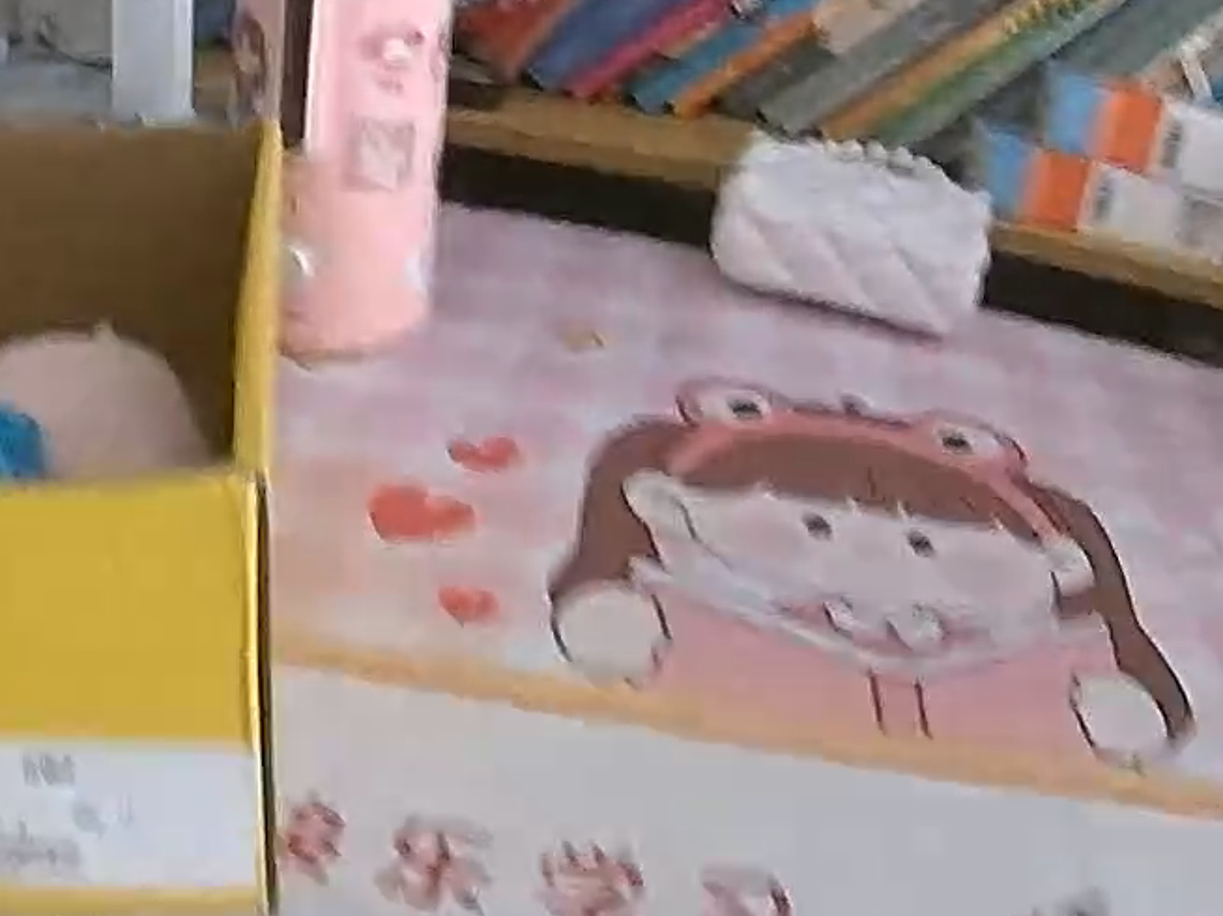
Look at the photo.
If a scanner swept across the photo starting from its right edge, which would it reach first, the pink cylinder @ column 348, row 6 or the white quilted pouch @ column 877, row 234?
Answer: The white quilted pouch
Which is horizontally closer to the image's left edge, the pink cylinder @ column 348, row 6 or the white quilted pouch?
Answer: The pink cylinder
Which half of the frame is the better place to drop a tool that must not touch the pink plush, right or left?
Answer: Right
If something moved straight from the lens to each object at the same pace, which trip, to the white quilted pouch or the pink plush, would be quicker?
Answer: The pink plush
